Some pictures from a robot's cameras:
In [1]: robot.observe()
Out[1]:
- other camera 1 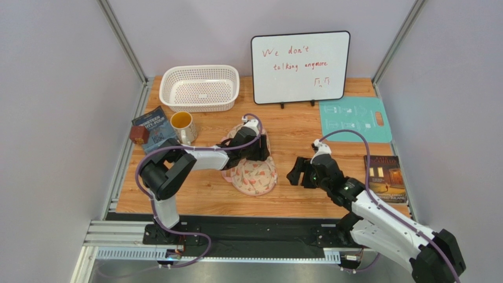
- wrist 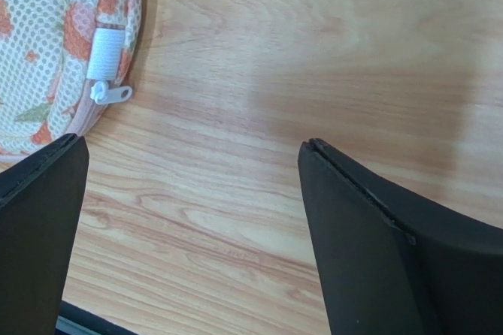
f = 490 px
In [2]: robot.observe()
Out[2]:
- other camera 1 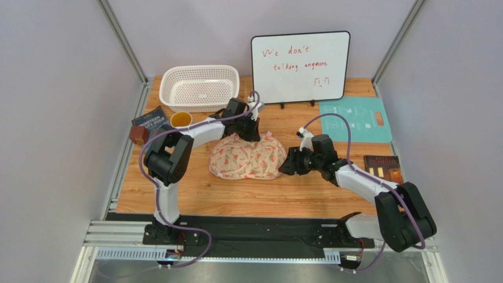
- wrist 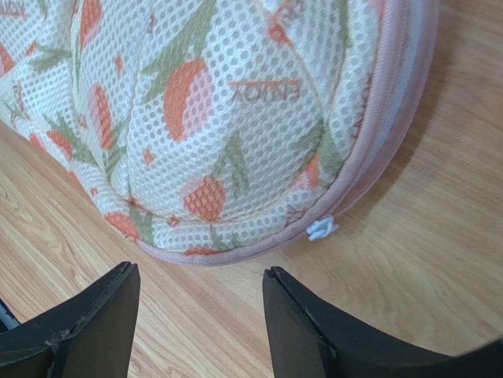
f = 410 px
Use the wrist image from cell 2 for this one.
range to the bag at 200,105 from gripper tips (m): 0.06
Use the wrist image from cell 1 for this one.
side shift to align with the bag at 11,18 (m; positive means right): -0.09
